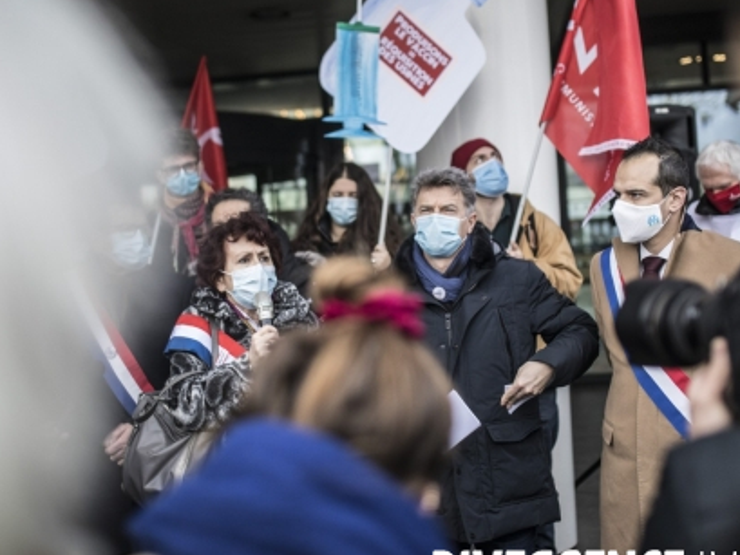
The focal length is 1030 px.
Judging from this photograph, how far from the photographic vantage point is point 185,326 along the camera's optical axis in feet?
11.8

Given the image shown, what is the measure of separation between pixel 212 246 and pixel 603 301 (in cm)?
153

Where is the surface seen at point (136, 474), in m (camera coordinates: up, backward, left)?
(-0.62, -3.27, 0.74)

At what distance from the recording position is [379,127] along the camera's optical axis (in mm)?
5618

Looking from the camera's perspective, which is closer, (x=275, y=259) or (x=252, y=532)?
(x=252, y=532)

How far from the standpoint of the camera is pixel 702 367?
156cm

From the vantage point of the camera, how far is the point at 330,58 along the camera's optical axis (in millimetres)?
5995

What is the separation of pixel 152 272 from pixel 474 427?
1.94 meters

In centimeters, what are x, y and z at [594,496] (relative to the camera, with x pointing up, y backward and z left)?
(-145, -689, -148)

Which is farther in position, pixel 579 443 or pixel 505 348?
pixel 579 443

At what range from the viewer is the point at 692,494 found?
4.16 feet

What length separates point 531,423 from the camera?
4.07 metres

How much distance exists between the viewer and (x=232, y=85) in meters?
13.0

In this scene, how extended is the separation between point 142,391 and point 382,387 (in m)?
2.41

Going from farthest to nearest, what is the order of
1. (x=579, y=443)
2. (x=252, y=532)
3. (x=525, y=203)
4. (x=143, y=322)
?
(x=579, y=443)
(x=525, y=203)
(x=143, y=322)
(x=252, y=532)

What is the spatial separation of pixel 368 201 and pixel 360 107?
68 centimetres

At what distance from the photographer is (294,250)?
5588 mm

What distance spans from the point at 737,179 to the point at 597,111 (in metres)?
1.26

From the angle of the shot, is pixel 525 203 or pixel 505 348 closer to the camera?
pixel 505 348

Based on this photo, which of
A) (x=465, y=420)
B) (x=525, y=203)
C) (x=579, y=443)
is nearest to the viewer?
(x=465, y=420)

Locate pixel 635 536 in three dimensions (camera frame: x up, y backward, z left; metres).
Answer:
(-0.95, -3.84, -0.98)

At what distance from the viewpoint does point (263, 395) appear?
1650mm

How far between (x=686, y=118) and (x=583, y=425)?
365cm
